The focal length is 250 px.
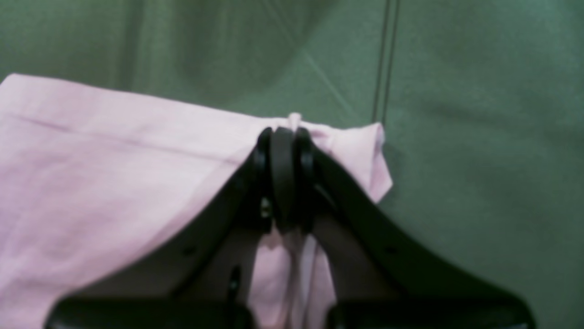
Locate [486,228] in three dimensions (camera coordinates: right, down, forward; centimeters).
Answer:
(9.0, 3.0, 11.6)

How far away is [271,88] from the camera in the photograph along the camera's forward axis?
130mm

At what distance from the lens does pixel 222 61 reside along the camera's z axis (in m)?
0.134

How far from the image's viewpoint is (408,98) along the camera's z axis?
124mm

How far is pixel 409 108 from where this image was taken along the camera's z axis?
0.406ft

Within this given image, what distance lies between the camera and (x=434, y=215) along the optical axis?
0.118 metres

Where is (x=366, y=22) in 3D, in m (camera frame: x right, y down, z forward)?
(0.038, -0.074, 0.130)

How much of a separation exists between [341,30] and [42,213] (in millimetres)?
181

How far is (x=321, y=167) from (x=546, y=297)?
4.83 inches

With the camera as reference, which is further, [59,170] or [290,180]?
[59,170]

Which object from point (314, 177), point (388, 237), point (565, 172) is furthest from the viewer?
point (565, 172)

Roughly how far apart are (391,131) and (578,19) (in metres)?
0.111

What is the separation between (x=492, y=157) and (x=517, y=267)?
51 millimetres

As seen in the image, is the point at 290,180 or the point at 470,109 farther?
the point at 470,109

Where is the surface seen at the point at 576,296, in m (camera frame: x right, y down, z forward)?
(0.129, 0.060, 0.110)

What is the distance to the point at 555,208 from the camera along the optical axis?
11.4cm

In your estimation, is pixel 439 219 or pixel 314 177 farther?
pixel 439 219

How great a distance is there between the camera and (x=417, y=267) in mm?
53

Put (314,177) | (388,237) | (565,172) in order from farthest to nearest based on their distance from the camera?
(565,172) → (314,177) → (388,237)

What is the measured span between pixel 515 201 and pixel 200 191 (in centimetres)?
15.0

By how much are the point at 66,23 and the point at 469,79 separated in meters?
0.224

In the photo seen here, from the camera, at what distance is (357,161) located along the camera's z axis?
117 millimetres

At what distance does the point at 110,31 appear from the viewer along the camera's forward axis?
141 mm
